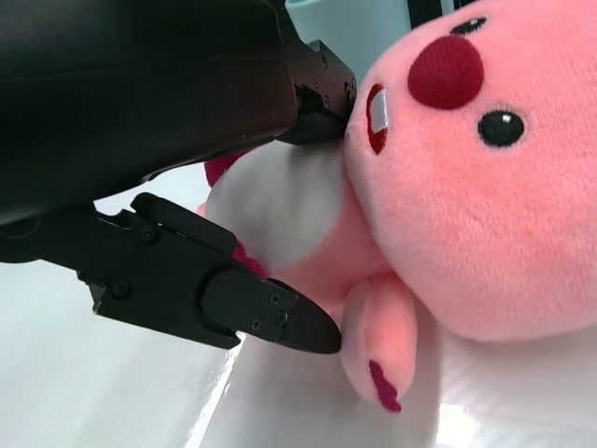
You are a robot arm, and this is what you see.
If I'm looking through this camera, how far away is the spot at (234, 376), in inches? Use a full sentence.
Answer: The spot at (234, 376) lies at roughly 6.7 in from the camera.
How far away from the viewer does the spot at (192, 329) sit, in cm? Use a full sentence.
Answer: Along the camera's viewing axis, the spot at (192, 329) is 9.2 cm out.
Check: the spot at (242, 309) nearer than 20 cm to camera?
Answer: yes
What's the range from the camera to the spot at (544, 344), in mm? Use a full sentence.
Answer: Relative to the camera, the spot at (544, 344) sits at a depth of 134 mm.
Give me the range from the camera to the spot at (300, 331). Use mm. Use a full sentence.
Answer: Looking through the camera, the spot at (300, 331) is about 111 mm away.
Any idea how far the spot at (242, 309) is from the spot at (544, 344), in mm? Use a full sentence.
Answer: Between the spot at (242, 309) and the spot at (544, 344), the distance is 113 mm.
